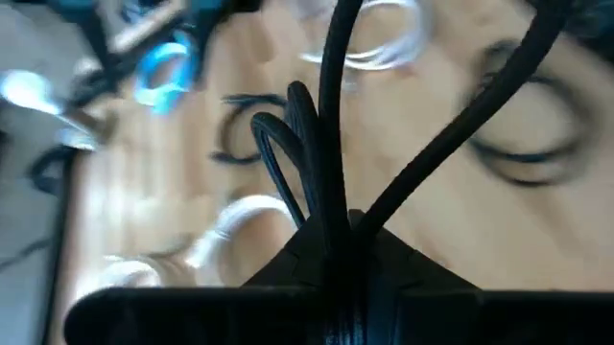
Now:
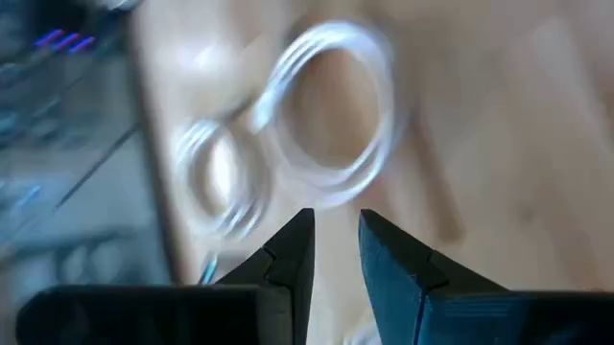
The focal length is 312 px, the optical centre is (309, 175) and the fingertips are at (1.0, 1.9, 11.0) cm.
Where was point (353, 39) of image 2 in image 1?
[280, 207]
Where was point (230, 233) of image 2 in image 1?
out of view
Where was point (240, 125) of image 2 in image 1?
[172, 261]
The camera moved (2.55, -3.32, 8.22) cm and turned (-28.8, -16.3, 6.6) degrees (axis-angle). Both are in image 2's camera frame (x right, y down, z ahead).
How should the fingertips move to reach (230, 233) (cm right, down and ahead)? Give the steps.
Match in image 1: out of view, so can't triangulate
Depth ~ 35.0 cm
Right of the camera = (x - centre x) * depth / focal length = (230 - 309) * 35.0 / 312 = -8.9 cm
Down from the camera = (y - centre y) * depth / focal length = (233 - 175) * 35.0 / 312 = 6.5 cm
Offset = (right, down, depth) - fingertips = (-8.9, 6.5, 35.0) - (1.0, 1.9, 11.0) = (-9.9, 4.6, 24.0) cm
If I closed now, would that point be between the fingertips? no
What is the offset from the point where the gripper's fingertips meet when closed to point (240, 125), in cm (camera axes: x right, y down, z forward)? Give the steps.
Match in image 1: (172, 261)
Lens distortion: small
Corrected for the turn = (172, 261) rotated by (28.8, 16.3, -6.6) degrees = (272, 109)
Shift in x = 272 - 240 = 32 px
Pixels from centre = 272 - 309 = -37 px
Depth = (focal length * move right - pixels from centre * move ahead) / shift = (312 * 2.55 - (-37) * 8.22) / 32 = (795.6 - (-304.14)) / 32 = 1099.74 / 32 = 34.4 cm
Right of the camera = (x - centre x) * depth / focal length = (240 - 309) * 34.4 / 312 = -7.6 cm
Down from the camera = (y - centre y) * depth / focal length = (125 - 175) * 34.4 / 312 = -5.5 cm
Offset = (right, down, depth) - fingertips = (-7.6, -5.5, 34.4) - (1.0, 1.9, 11.0) = (-8.6, -7.4, 23.4) cm
If I closed now, would that point be between the fingertips? no
